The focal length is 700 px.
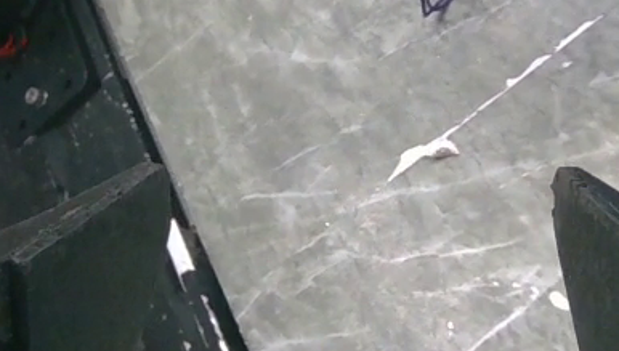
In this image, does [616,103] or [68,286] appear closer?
[68,286]

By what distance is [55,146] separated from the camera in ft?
1.411

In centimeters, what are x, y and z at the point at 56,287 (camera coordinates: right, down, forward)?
(-3.5, 1.5, 10.5)

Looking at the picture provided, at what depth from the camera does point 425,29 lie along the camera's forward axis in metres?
0.320

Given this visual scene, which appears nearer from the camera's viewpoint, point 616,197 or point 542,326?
point 616,197

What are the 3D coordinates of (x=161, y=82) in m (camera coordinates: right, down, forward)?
(-0.083, -0.053, 0.401)

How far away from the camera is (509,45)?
29.7 cm

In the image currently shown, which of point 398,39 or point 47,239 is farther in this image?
point 398,39

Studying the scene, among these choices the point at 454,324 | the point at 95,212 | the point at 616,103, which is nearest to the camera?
the point at 95,212

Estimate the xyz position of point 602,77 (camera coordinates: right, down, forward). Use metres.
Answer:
(0.121, -0.040, 0.274)

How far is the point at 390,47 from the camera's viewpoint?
32.8cm

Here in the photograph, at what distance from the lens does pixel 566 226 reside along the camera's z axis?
0.133 meters

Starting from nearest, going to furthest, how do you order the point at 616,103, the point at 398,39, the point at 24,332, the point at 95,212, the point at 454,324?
the point at 24,332, the point at 95,212, the point at 616,103, the point at 454,324, the point at 398,39

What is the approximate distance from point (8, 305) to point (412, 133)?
23.9cm

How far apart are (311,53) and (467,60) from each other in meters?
0.084

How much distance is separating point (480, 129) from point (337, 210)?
0.251ft

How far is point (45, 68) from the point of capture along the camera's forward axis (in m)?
0.439

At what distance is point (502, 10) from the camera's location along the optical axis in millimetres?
302

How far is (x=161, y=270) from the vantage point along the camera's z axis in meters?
0.373

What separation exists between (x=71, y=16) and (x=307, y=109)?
0.187m

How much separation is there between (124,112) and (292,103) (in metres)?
0.112

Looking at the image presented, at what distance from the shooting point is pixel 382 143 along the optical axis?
321 mm
